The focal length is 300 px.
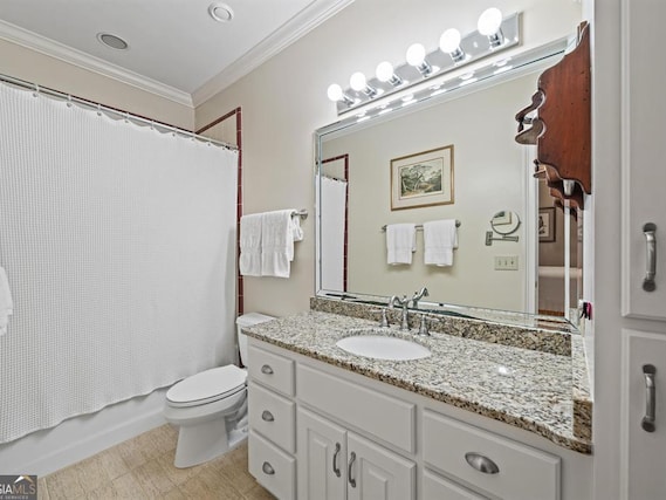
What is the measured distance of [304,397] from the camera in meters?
1.17

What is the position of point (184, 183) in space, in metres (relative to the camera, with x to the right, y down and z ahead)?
(-1.04, -0.47, 2.14)

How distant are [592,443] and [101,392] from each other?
2256 millimetres

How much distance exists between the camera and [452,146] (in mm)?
1324

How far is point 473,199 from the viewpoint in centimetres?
127

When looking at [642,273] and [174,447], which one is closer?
[642,273]

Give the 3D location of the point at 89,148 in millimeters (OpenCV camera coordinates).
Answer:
(-1375, -575, 1733)

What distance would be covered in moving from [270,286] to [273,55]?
158cm

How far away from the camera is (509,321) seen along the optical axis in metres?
1.19

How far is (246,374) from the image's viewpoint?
1893mm

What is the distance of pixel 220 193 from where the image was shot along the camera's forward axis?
2.32m

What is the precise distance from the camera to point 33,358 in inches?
60.6

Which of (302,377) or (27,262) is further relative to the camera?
(27,262)

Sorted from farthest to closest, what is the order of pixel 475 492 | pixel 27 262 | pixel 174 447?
pixel 174 447, pixel 27 262, pixel 475 492

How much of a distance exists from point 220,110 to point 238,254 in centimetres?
120

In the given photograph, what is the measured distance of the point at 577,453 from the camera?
0.62 meters

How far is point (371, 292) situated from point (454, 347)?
0.55 m

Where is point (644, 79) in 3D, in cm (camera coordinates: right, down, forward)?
(53, -29, 51)

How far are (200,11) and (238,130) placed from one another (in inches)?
29.9

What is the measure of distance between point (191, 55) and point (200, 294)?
1.70m

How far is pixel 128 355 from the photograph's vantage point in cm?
188

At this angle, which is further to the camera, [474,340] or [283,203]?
[283,203]

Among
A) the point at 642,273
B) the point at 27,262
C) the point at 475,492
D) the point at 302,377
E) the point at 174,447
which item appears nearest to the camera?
the point at 642,273
